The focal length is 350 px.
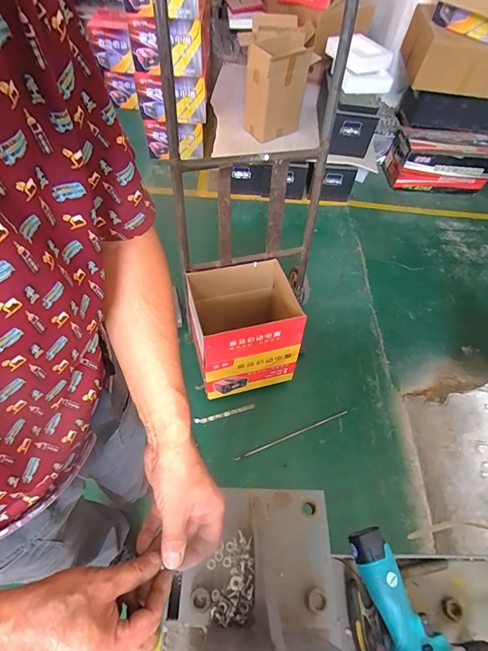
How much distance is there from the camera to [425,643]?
1.547 ft

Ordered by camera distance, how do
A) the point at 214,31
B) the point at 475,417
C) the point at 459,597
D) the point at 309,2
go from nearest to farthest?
1. the point at 459,597
2. the point at 475,417
3. the point at 309,2
4. the point at 214,31

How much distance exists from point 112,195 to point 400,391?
58.18 inches

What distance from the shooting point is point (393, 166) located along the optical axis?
2.151 metres

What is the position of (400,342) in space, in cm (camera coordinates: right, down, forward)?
(72.0, 8.0, 162.0)

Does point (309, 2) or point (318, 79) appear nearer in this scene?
point (309, 2)

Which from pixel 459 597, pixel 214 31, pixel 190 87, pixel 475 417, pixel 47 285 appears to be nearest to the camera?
pixel 47 285

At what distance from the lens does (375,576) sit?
503 millimetres

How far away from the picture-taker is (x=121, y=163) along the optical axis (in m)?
0.283

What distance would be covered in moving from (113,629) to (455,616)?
0.531 meters

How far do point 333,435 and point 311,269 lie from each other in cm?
87.7

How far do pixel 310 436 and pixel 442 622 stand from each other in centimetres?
84.1

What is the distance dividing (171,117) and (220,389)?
0.891 m

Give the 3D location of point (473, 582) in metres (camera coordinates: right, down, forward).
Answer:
(0.375, 0.421, 0.576)

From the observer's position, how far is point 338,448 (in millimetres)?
1370

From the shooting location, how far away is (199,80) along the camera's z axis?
1.717 m

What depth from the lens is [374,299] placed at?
1774 mm

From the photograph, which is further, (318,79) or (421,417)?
(318,79)

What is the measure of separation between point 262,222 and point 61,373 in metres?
1.714

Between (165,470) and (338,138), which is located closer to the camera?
(165,470)

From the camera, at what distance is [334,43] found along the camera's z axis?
1.448 m

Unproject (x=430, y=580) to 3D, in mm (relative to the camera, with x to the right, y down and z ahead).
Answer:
(304, 414, 572)

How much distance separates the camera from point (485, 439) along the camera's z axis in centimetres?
124.0
